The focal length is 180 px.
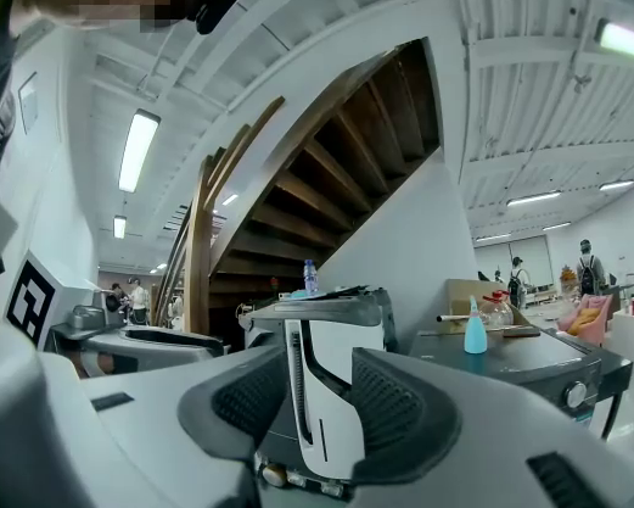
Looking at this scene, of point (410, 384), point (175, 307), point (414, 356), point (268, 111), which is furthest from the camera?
point (175, 307)

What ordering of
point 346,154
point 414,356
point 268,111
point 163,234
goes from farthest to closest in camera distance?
point 163,234, point 346,154, point 268,111, point 414,356

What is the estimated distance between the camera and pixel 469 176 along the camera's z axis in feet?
7.110

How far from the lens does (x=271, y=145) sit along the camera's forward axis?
1331mm

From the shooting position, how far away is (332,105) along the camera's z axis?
0.856m

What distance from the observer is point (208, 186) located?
1.454 m

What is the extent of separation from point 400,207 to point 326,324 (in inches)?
65.68

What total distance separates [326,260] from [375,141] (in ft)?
4.589

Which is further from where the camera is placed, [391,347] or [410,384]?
[391,347]

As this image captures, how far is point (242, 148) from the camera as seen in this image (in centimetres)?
119.8

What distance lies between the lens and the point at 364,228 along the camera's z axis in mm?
2055

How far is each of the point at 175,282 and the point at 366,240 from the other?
7.279 feet

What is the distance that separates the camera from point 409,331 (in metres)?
1.648

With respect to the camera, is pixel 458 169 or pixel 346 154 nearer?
pixel 346 154

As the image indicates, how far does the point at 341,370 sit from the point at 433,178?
207.4 cm

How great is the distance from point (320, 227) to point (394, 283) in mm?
980

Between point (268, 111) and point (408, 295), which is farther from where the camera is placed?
point (408, 295)

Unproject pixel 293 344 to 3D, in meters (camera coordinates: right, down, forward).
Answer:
(-0.100, 0.380, 0.724)

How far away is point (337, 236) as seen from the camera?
7.142 feet

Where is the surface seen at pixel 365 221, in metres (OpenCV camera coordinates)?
(0.558, -0.380, 2.043)

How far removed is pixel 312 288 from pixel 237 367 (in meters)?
0.942

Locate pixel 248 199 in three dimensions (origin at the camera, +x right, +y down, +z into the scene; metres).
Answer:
(-0.454, -0.365, 1.158)

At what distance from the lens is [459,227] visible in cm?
156.1
